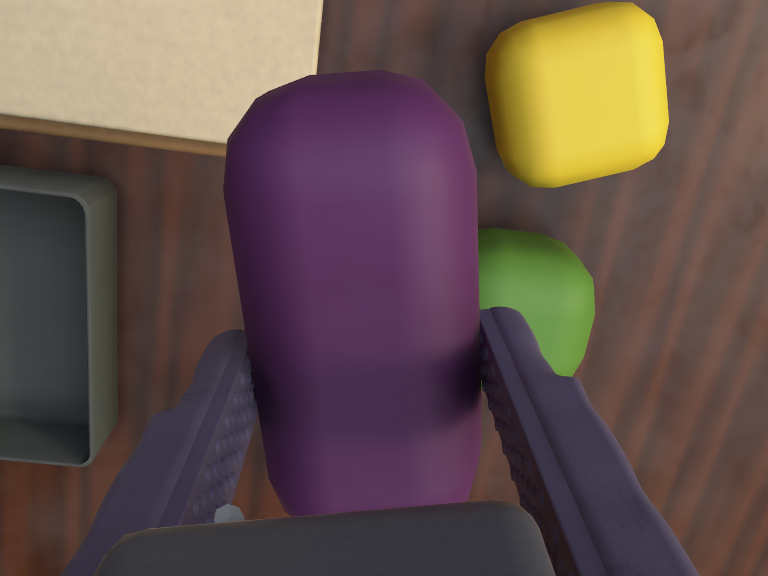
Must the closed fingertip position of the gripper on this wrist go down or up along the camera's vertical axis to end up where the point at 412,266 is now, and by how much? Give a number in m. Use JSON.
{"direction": "up", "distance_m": 0.019}

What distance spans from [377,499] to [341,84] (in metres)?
0.09

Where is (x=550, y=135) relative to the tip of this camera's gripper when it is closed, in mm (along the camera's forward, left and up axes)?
(180, -90, 94)

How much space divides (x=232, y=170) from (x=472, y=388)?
0.229ft

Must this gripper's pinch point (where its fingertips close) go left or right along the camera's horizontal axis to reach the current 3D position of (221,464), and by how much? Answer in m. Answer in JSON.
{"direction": "left", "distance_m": 0.026}

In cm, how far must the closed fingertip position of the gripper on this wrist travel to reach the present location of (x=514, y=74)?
22.5

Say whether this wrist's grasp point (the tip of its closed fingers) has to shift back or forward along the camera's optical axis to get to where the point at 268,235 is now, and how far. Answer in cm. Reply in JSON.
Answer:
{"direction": "back", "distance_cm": 3.8}

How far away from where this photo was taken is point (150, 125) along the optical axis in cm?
39.9

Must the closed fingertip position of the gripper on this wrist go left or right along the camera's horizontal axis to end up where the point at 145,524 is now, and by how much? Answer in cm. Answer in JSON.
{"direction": "left", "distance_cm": 3.1}

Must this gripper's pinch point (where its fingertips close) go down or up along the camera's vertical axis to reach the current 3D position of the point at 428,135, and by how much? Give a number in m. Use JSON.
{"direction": "up", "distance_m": 0.044}

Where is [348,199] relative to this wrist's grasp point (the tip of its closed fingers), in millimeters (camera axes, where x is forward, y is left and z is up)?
(-42, 3, 32)

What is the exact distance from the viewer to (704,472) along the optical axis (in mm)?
508

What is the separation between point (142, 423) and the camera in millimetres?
480

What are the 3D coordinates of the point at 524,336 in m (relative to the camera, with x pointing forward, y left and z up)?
(0.147, -0.031, -0.011)

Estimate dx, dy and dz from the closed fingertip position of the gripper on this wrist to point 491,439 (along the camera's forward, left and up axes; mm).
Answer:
(325, -82, -95)

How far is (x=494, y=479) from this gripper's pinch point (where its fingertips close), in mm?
371

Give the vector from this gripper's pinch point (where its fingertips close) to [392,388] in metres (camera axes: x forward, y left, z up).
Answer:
(-0.027, -0.006, -0.006)

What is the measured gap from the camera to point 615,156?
35.5 centimetres

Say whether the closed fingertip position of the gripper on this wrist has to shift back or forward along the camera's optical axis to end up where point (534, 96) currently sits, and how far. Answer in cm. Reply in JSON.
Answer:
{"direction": "forward", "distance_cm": 17.5}

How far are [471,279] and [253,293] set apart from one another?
1.79 inches
